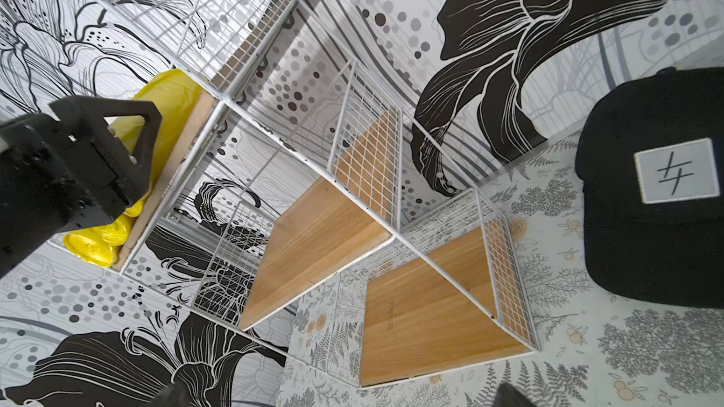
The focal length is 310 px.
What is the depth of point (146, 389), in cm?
63.4
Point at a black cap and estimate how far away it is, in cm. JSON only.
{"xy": [682, 213], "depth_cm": 28.8}
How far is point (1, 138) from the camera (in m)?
0.176
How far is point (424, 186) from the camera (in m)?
0.622
